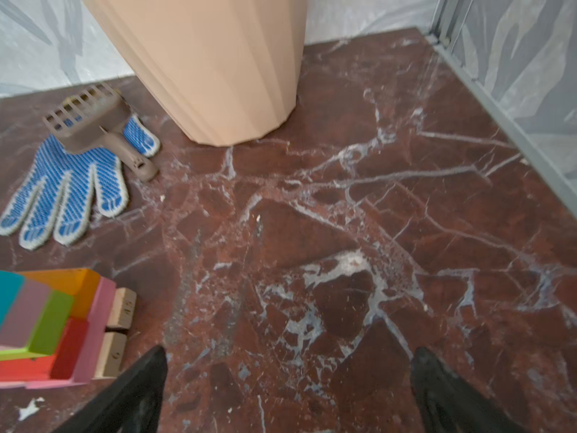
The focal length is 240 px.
Input: Along the viewing direction, how far away is the surface at [324, 99]?
Output: 297mm
Input: Along the viewing direction, how far away is the surface at [171, 405]?
Output: 152mm
Input: Along the viewing direction, how far away is the surface at [304, 227]?
Output: 209mm
Input: Along the viewing direction, how far away is the surface at [89, 205]?
Output: 240mm
Input: Along the viewing direction, how far away is the surface at [121, 412]?
Output: 68mm
Input: Along the viewing direction, how far away is the surface at [411, 70]?
Output: 310mm
